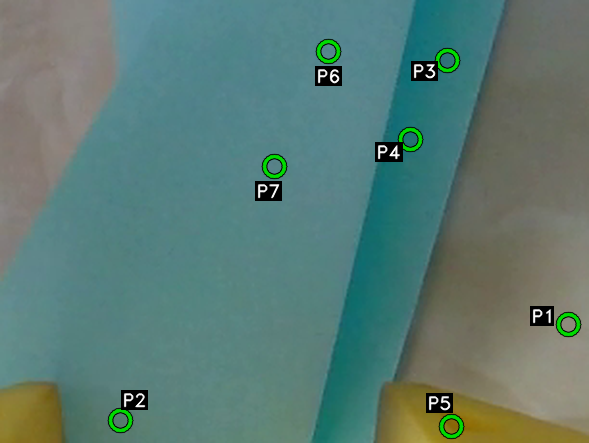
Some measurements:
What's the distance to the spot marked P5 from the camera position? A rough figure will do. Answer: Maybe 8 cm.
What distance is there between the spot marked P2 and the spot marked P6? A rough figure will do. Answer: Looks like 5 cm.
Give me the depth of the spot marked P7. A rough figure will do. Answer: It's 9 cm away.
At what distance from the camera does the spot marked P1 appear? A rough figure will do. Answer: That's 10 cm.
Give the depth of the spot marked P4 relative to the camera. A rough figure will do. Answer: 10 cm.
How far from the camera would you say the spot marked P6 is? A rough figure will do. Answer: Close to 9 cm.
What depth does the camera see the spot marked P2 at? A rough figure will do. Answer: Close to 10 cm.
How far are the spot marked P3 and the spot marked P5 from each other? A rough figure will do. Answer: Around 4 cm.
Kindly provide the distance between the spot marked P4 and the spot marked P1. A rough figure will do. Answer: Somewhere around 3 cm.
